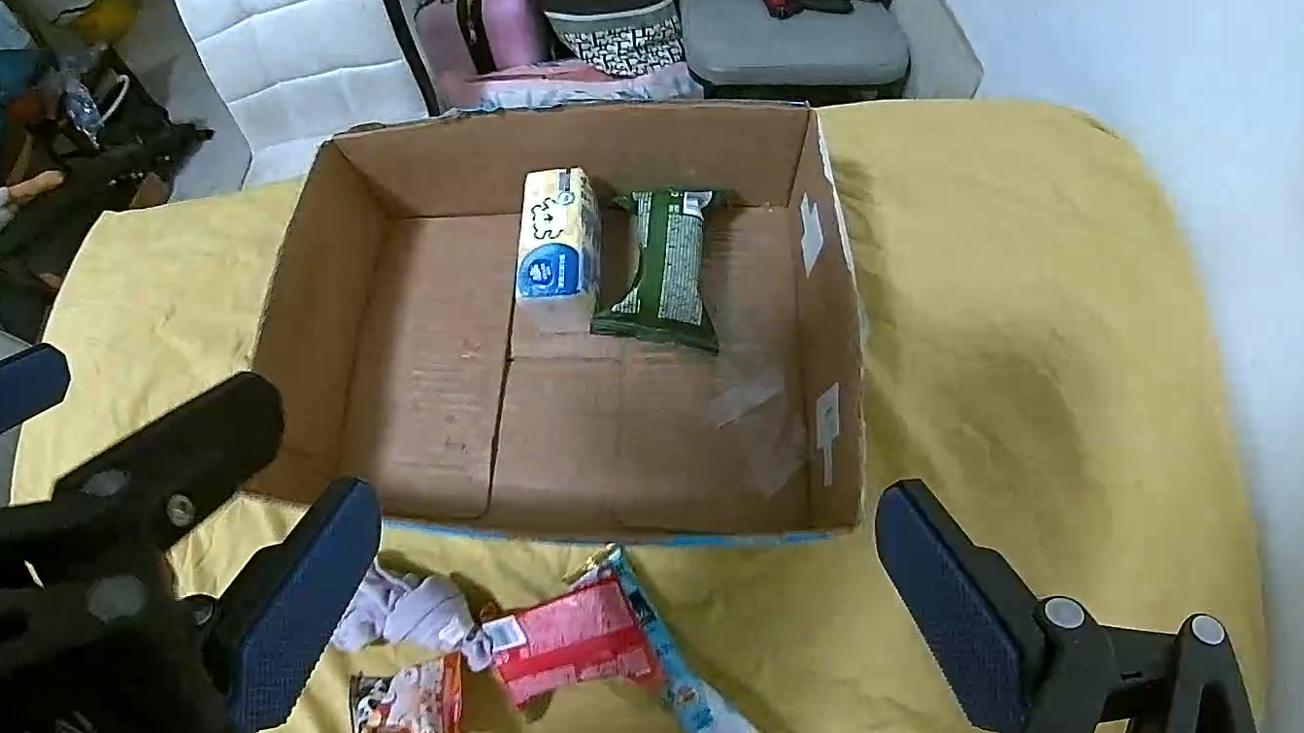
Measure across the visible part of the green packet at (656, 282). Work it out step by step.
Physical size ≈ 9.7 cm
Opposite edges: (654, 342), (661, 190)
Apparent size = sqrt((661 - 654)^2 + (342 - 190)^2) = 152 px
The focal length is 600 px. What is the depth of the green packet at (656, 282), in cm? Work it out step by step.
Depth = focal length * physical size / apparent size = 600 * 9.7 / 152 = 38.3 cm
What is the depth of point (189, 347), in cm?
43.5
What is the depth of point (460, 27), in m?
1.017
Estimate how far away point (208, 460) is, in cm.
7.7
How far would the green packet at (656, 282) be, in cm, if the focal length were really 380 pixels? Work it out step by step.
Depth = focal length * physical size / apparent size = 380 * 9.7 / 152 = 24.2 cm
